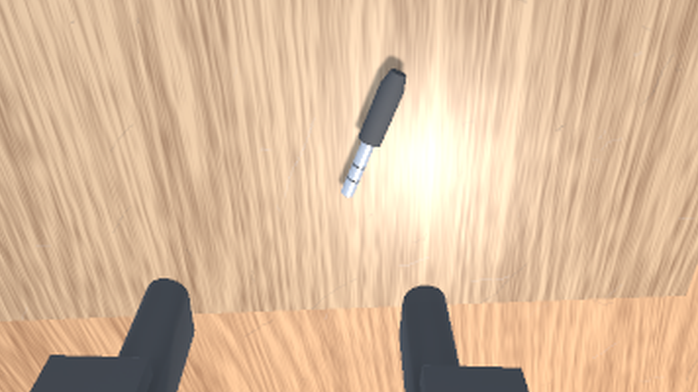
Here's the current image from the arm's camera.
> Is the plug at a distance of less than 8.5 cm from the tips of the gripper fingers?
No.
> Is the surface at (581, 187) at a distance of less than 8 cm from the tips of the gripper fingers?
No.
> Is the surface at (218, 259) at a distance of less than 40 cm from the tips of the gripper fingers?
Yes.
